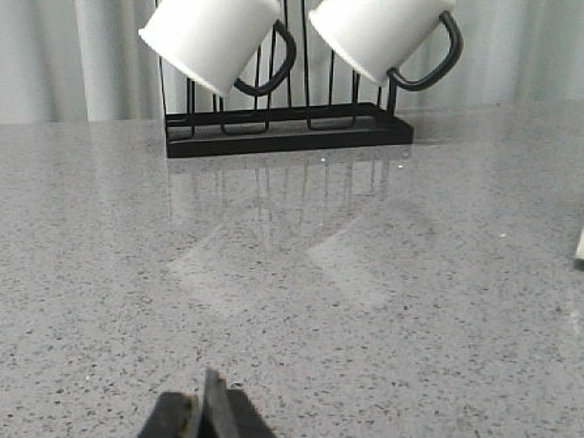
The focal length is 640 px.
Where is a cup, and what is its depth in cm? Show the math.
Location: (374, 33)
Endpoints: (329, 45), (461, 45)
Size in pixels = 461 − 329 = 132 px
Actual size ≈ 10.6 cm
Depth = focal length × actual size / size in pixels = 640 × 10.6 / 132 = 51.4 cm
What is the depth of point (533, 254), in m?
0.36
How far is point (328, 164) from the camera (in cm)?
54.2
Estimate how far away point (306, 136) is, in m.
0.58
